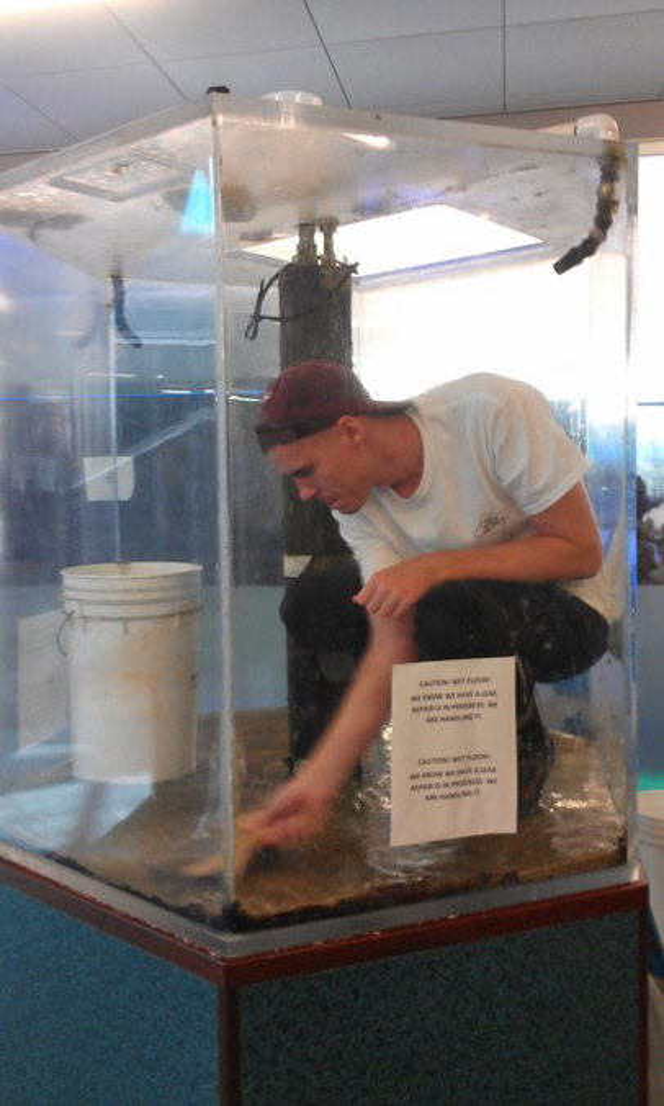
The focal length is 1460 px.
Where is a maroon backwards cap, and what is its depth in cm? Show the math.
Position in the image: (314, 403)
Endpoints: (259, 414), (408, 401)
Span in pixels = √((408 − 259)² + (414 − 401)²) = 150 px
Real span ≈ 25.1 cm
Depth = focal length × real span ÷ span in pixels = 1460 × 25.1 ÷ 150 = 244.3 cm
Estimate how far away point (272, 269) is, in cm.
253.5
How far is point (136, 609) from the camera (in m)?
2.606
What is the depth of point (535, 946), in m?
2.434
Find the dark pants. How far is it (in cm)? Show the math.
Position in the image: (439, 635)
Endpoints: (291, 642), (605, 645)
Span in pixels = √((605 − 291)² + (645 − 642)²) = 314 px
Real span ≈ 53.8 cm
Depth = focal length × real span ÷ span in pixels = 1460 × 53.8 ÷ 314 = 250.2 cm
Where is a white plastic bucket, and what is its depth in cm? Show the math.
Position in the image: (133, 668)
Endpoints: (131, 561), (133, 781)
Span in pixels = √((133 − 131)² + (781 − 561)²) = 220 px
Real span ≈ 39.3 cm
Depth = focal length × real span ÷ span in pixels = 1460 × 39.3 ÷ 220 = 260.8 cm
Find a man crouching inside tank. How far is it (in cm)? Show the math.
Position in the image: (435, 555)
Endpoints: (311, 833), (445, 385)
Span in pixels = √((445 − 311)² + (833 − 385)²) = 468 px
Real span ≈ 80.5 cm
Depth = focal length × real span ÷ span in pixels = 1460 × 80.5 ÷ 468 = 251.1 cm
